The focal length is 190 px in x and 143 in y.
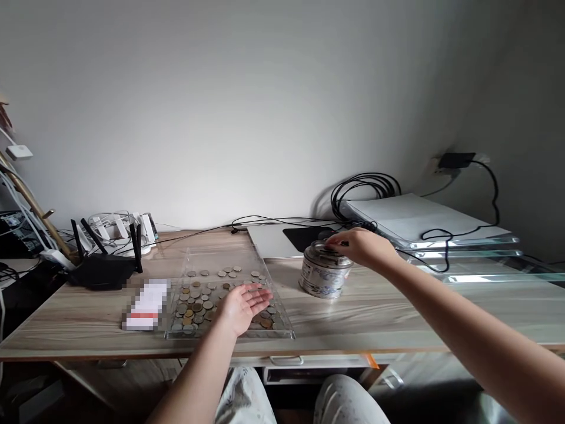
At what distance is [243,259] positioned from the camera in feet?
2.02

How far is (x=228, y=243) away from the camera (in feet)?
2.33

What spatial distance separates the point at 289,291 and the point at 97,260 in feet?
2.01

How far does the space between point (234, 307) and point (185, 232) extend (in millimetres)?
569

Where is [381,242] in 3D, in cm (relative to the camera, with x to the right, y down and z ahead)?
(15.3, 7.0, 41.5)

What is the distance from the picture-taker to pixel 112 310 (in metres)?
0.34

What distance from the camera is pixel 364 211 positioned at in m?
0.89

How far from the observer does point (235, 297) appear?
0.36 meters

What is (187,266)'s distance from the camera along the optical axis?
538mm

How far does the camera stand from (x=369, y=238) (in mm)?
417

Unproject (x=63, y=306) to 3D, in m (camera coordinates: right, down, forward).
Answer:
(-0.544, 0.332, 0.312)

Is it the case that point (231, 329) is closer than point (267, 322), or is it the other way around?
point (231, 329)

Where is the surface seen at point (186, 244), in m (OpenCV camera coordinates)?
(-0.362, 0.175, 0.668)

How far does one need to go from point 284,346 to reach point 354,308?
20.9cm

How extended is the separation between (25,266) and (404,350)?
4.022 feet

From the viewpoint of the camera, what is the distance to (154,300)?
40.2 cm

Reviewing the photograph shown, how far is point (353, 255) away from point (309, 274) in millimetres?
134

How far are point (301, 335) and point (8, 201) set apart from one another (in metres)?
1.16

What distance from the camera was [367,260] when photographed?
39.4cm
